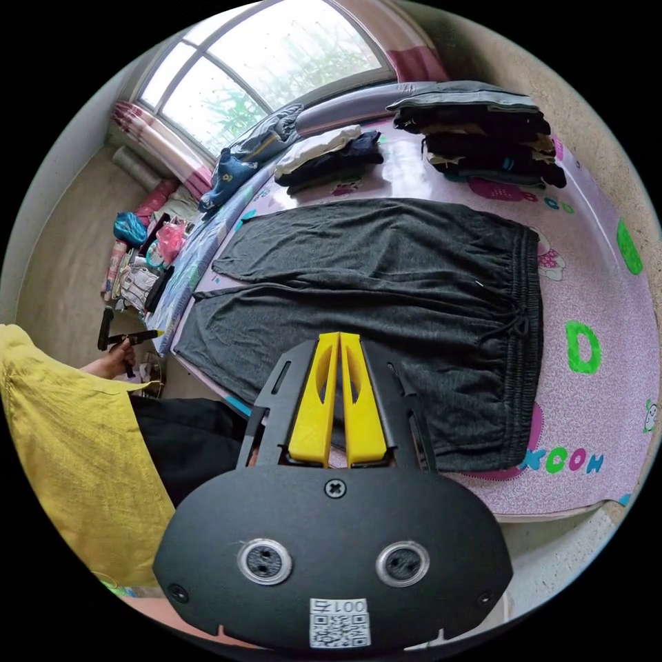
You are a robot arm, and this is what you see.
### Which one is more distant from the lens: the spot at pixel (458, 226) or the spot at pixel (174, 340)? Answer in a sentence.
Between the spot at pixel (458, 226) and the spot at pixel (174, 340), the greater distance from the camera belongs to the spot at pixel (174, 340).

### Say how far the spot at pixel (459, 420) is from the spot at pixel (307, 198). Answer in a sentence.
Between the spot at pixel (459, 420) and the spot at pixel (307, 198), the distance is 787 millimetres.

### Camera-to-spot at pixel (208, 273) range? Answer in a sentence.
The spot at pixel (208, 273) is at a depth of 812 millimetres.

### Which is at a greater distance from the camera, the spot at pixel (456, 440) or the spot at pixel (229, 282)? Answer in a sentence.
Of the pair the spot at pixel (456, 440) and the spot at pixel (229, 282), the one farther out is the spot at pixel (229, 282).

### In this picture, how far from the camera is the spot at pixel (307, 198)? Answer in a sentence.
Seen from the camera, the spot at pixel (307, 198) lies at a depth of 610 millimetres.

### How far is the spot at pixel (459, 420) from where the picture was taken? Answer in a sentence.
The distance between the lens and the spot at pixel (459, 420) is 200 millimetres.

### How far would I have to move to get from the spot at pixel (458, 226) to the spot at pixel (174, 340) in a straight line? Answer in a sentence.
Taking depth into account, the spot at pixel (458, 226) and the spot at pixel (174, 340) are 1160 millimetres apart.

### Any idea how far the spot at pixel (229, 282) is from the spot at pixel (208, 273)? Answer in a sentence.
As the crow flies, the spot at pixel (229, 282) to the spot at pixel (208, 273) is 301 millimetres.

